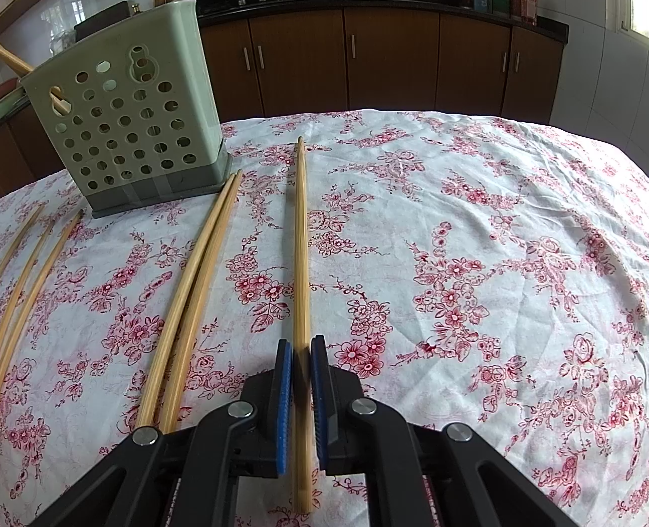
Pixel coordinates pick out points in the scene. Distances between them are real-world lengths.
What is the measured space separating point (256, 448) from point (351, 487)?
0.051 metres

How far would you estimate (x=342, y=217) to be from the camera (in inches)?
7.52

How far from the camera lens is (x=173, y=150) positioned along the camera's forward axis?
0.187 meters

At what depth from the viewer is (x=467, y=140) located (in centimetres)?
26.7

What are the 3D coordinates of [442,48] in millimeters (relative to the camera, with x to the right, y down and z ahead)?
(534, -932, 1038)

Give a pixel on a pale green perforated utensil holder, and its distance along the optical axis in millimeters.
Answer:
[127, 132], 166 millimeters

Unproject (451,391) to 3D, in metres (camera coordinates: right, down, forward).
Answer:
(0.054, 0.053, 0.114)

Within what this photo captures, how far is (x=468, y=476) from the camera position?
51 mm

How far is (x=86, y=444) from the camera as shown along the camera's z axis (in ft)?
0.310

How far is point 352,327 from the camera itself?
0.454 feet

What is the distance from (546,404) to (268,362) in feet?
0.425

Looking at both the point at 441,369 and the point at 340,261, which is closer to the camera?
the point at 441,369

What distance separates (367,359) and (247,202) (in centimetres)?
13.4

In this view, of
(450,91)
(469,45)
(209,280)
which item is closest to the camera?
(209,280)

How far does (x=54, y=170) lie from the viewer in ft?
4.040

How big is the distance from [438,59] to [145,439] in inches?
58.85

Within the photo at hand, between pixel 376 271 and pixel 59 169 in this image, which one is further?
pixel 59 169

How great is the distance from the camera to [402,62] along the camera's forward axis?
1101 millimetres
